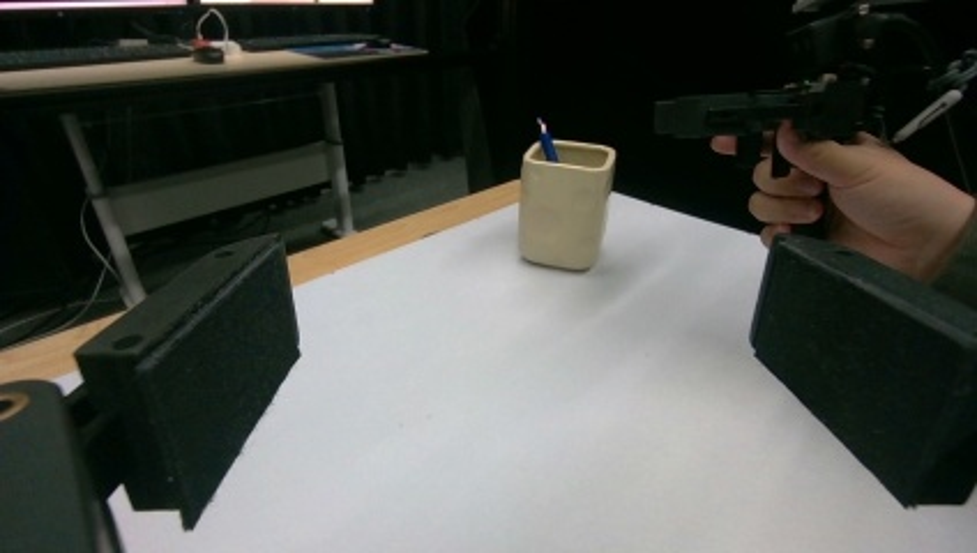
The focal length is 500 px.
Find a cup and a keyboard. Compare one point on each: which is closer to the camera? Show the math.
Cup: pixel (565, 197), depth ≈ 45.6 cm
Keyboard: pixel (26, 61), depth ≈ 102.2 cm
Comparison: 45.6 < 102.2
Answer: cup
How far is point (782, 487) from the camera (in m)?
0.283
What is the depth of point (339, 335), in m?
0.401
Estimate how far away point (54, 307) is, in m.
1.483
